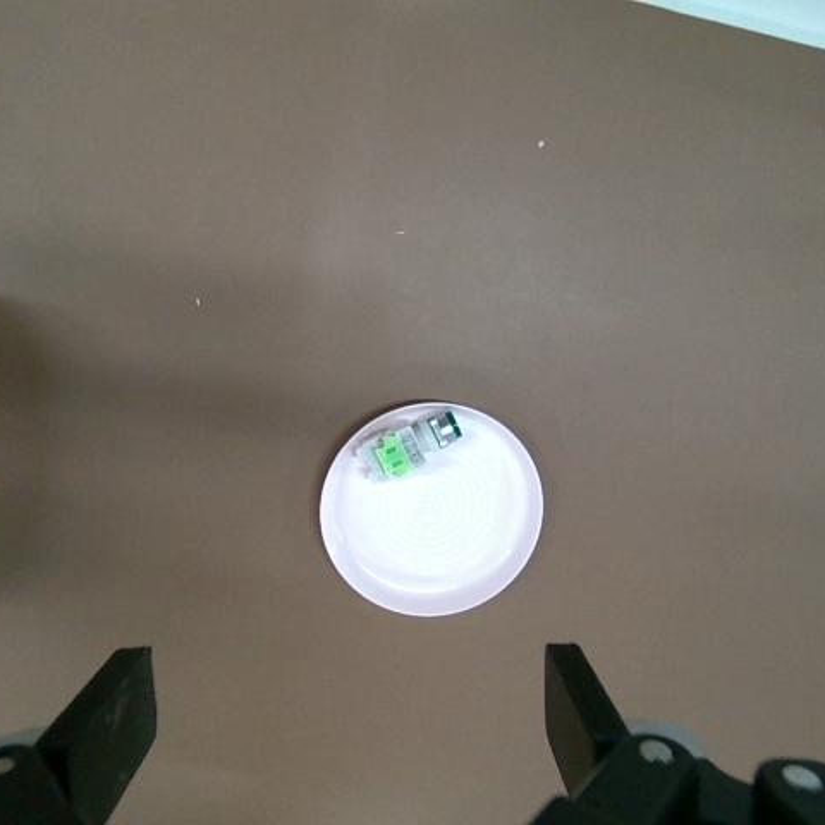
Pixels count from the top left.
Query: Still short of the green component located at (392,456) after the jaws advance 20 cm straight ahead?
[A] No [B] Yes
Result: [B] Yes
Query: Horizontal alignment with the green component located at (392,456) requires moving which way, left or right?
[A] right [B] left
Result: [A] right
